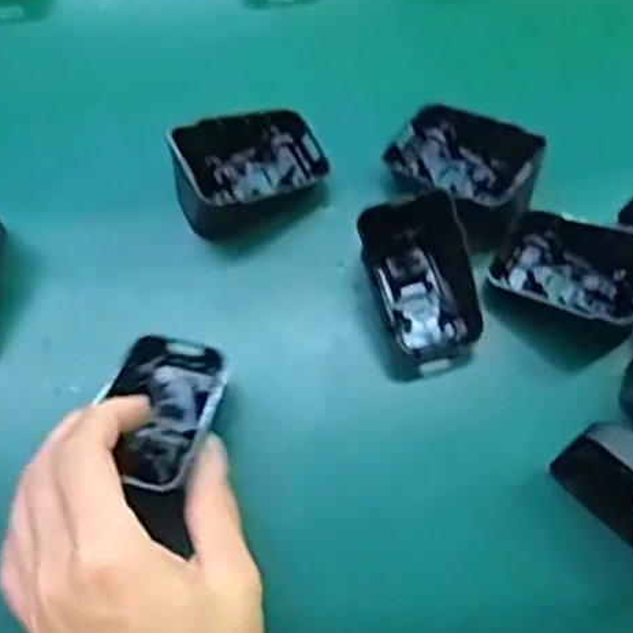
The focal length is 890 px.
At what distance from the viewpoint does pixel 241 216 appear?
0.418 meters

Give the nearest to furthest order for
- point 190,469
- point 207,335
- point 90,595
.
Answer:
point 90,595 < point 190,469 < point 207,335

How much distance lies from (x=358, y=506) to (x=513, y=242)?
0.141 metres

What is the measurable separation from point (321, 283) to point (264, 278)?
2.7 cm

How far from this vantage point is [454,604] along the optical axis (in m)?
0.390

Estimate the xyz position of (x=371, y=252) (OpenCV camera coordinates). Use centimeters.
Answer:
(2.3, -2.7, 37.7)

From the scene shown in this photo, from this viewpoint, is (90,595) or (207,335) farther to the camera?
(207,335)

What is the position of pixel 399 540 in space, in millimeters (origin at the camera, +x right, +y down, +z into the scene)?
(38, 102, 397)

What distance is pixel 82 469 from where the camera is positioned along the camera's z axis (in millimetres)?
310

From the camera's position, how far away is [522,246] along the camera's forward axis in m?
0.409

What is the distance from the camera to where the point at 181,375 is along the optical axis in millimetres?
379

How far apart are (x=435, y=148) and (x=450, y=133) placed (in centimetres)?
1.2

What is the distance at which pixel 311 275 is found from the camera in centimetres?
40.8

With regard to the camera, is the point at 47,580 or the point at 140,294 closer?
the point at 47,580

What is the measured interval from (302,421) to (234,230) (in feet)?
0.311

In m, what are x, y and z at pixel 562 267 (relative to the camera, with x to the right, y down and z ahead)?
(0.113, -0.022, 0.405)

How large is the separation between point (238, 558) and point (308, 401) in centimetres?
9.9

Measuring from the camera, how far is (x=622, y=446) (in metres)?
0.338

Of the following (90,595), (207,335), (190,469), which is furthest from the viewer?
(207,335)

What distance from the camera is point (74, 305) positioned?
1.312 ft

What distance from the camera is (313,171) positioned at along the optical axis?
0.419m

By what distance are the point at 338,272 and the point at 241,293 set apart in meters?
0.045

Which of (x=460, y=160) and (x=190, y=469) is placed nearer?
(x=190, y=469)
